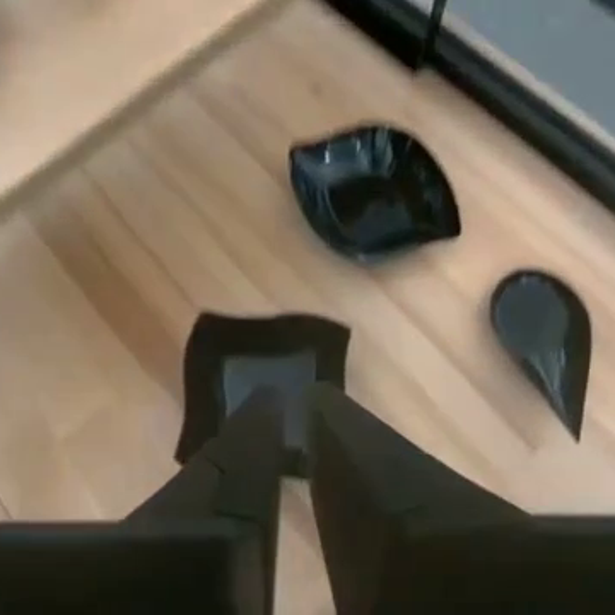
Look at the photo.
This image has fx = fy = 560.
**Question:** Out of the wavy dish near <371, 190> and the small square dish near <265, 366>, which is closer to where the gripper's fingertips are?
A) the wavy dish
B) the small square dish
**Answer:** B

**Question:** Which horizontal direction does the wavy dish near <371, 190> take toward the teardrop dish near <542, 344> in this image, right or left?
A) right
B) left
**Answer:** A

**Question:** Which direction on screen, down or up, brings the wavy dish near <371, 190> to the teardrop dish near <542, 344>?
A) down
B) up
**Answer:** A

